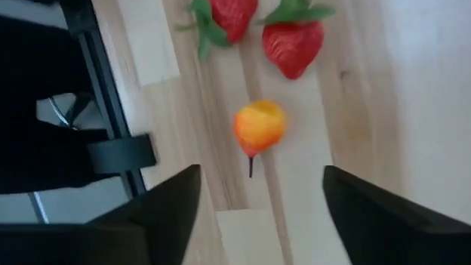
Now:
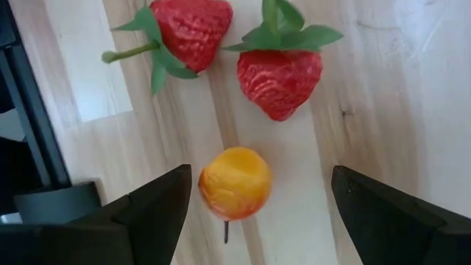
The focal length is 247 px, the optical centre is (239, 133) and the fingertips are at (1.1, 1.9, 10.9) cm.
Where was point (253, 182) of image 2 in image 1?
[274, 121]
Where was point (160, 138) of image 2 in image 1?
[200, 97]
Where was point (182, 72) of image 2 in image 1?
[222, 42]
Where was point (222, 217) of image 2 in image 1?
[248, 152]
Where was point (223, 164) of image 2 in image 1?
[251, 108]
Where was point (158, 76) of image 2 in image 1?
[204, 45]
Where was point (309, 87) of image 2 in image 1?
[314, 49]
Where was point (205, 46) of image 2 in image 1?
[240, 22]
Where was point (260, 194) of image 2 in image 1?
[278, 130]
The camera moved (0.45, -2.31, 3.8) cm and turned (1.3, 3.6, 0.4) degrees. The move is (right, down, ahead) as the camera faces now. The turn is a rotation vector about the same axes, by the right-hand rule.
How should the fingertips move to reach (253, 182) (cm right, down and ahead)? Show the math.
Same point in image 1: (274, 121)
Lens distortion: small
With the camera's turn undone = (274, 121) rotated by (-1.3, -3.6, -0.4) degrees = (258, 126)
Shift in y = 126 - 182 = -56 px
Pixels from centre = 126 - 133 = -7 px
Depth = (focal length * move down - pixels from centre * move ahead) / shift = (247 * (-2.31) - (-7) * 3.8) / (-56) = (-570.57 - (-26.6)) / (-56) = -543.97 / (-56) = 9.7 cm
Right of the camera = (x - centre x) * depth / focal length = (253 - 239) * 9.7 / 247 = 0.5 cm
Down from the camera = (y - centre y) * depth / focal length = (182 - 133) * 9.7 / 247 = 1.9 cm
From the fingertips = (right, down, depth) - fingertips = (0.5, 1.9, 9.7) - (1.1, 1.9, 10.9) = (-0.6, 0.0, -1.2) cm
Between the fingers? yes
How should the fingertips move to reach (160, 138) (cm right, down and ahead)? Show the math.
Same point in image 1: (200, 97)
Lens distortion: small
With the camera's turn undone = (200, 97) rotated by (-1.3, -3.6, -0.4) degrees = (184, 103)
Shift in y = 103 - 138 = -35 px
Pixels from centre = 103 - 133 = -30 px
Depth = (focal length * move down - pixels from centre * move ahead) / shift = (247 * (-2.31) - (-30) * 3.8) / (-35) = (-570.57 - (-114)) / (-35) = -456.57 / (-35) = 13.0 cm
Right of the camera = (x - centre x) * depth / focal length = (160 - 239) * 13.0 / 247 = -4.2 cm
Down from the camera = (y - centre y) * depth / focal length = (138 - 133) * 13.0 / 247 = 0.3 cm
From the fingertips = (right, down, depth) - fingertips = (-4.2, 0.3, 13.0) - (1.1, 1.9, 10.9) = (-5.3, -1.6, 2.1) cm
Between the fingers? no
